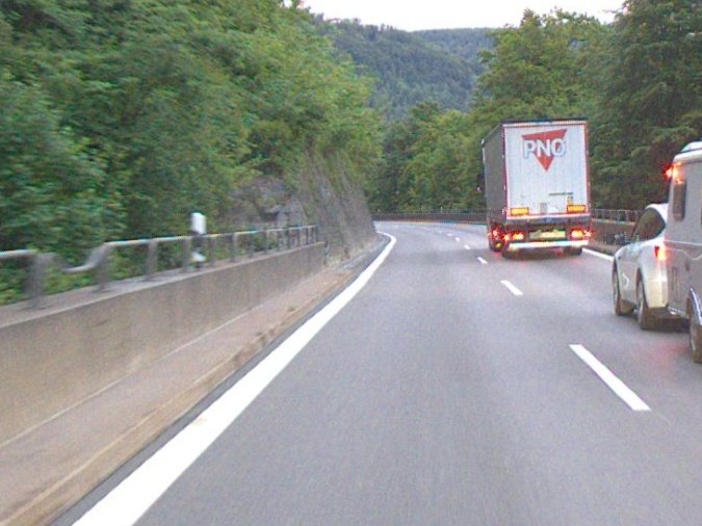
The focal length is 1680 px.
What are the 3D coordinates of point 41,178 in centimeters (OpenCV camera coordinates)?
(-577, -153, 3190)

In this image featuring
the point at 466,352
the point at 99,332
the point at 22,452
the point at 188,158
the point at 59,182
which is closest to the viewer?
the point at 22,452

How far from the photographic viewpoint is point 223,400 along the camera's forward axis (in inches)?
553

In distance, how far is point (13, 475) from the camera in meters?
9.25

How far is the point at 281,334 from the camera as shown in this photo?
2135 centimetres

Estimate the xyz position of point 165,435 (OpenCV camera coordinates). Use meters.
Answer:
(-1.29, 1.14, 11.91)

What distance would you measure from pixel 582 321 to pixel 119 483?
14.2 metres

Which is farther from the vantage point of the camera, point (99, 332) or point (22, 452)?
point (99, 332)

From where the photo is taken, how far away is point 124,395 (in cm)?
1317

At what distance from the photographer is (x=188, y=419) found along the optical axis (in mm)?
12672

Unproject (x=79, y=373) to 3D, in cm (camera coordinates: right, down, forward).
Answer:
(-200, 78, 1266)

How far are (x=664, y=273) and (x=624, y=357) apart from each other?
3027 mm

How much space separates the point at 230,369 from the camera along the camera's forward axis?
15933 millimetres

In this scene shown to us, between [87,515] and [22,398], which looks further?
[22,398]

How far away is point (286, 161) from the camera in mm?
49526

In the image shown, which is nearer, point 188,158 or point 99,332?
point 99,332

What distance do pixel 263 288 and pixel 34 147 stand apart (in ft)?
21.7

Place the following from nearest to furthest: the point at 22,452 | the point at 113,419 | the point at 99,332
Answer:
the point at 22,452, the point at 113,419, the point at 99,332

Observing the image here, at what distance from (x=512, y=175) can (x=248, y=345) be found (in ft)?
102

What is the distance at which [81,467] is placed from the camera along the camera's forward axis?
9.40 meters

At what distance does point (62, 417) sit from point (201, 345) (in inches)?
252

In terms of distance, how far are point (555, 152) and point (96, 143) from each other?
17428mm

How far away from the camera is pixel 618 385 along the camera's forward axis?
14.9 meters
